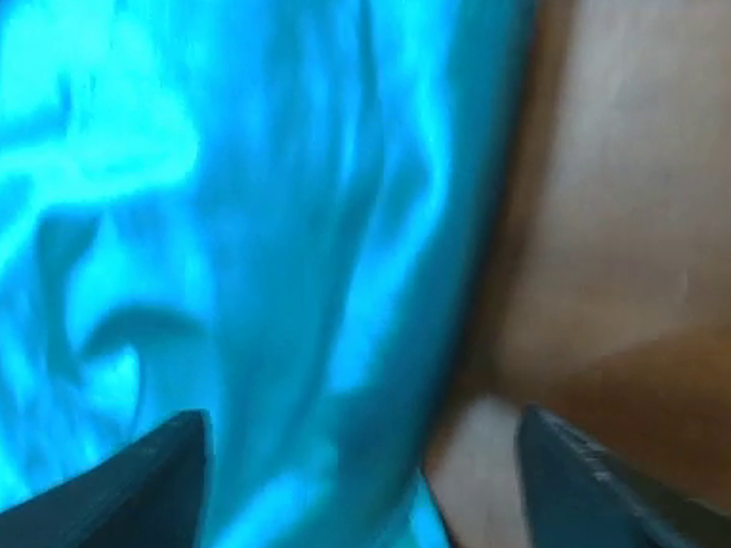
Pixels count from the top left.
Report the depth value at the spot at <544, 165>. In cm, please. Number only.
14.0

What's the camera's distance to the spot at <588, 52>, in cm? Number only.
13.1

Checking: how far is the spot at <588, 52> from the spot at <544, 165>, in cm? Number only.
2.0

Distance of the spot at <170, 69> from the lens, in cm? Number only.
17.6

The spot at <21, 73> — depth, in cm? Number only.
19.7

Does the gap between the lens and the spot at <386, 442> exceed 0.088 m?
Yes

